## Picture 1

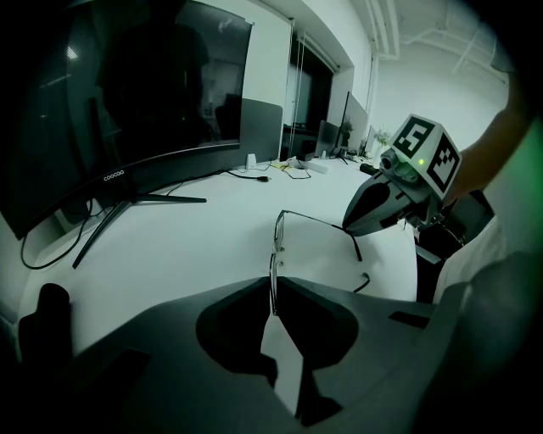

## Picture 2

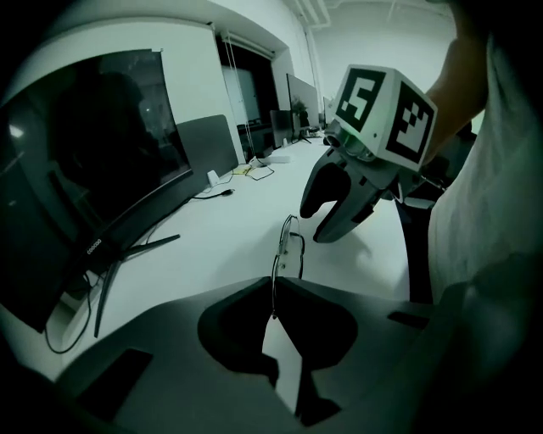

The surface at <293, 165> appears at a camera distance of 0.51 metres.
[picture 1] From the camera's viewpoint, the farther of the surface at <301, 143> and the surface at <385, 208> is the surface at <301, 143>.
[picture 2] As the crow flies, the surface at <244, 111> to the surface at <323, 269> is 1.49 metres.
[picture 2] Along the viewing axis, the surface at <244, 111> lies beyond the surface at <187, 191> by 0.66 metres.
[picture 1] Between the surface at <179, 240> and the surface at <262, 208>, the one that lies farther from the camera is the surface at <262, 208>.
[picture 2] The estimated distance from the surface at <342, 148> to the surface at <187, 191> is 0.48 metres.
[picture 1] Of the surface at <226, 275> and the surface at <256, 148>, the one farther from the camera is the surface at <256, 148>.
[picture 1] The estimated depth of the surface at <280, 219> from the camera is 0.26 metres.
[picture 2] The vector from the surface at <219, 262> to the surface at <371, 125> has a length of 0.26 metres.
